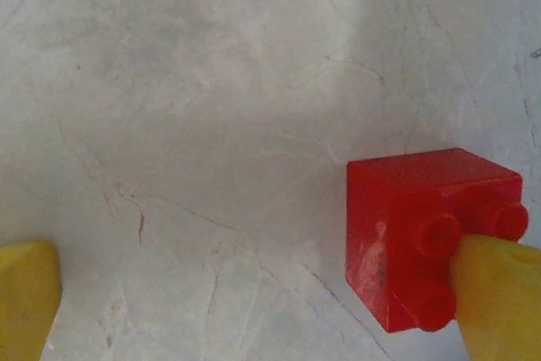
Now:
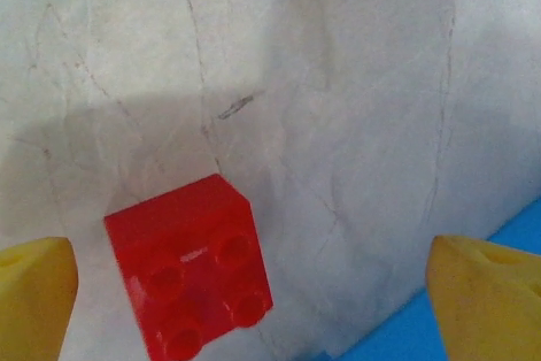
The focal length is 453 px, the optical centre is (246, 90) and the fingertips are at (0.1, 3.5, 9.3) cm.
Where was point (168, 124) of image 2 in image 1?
[486, 60]
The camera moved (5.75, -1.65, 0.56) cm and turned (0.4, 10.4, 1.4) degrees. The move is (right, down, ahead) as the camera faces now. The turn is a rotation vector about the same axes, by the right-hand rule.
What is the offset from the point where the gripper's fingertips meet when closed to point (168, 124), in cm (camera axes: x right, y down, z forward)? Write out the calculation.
Match in image 1: (486, 60)
Lens distortion: small
With the camera's turn undone = (486, 60) rotated by (-0.4, -10.4, -1.4) degrees = (388, 61)
Parallax in x = 388 - 168 = 220 px
Pixels from centre = 388 - 246 = 142 px
Depth = (focal length * move right - pixels from centre * move ahead) / parallax = (453 * 5.75 - 142 * 0.56) / 220 = (2604.75 - 79.52) / 220 = 2525.23 / 220 = 11.5 cm
Right of the camera = (x - centre x) * depth / focal length = (168 - 246) * 11.5 / 453 = -2.0 cm
Down from the camera = (y - centre y) * depth / focal length = (124 - 90) * 11.5 / 453 = 0.9 cm
Offset = (right, down, depth) - fingertips = (-2.0, 0.9, 11.5) - (0.1, 3.5, 9.3) = (-2.1, -2.6, 2.2) cm
Is that point where the fingertips would close? no
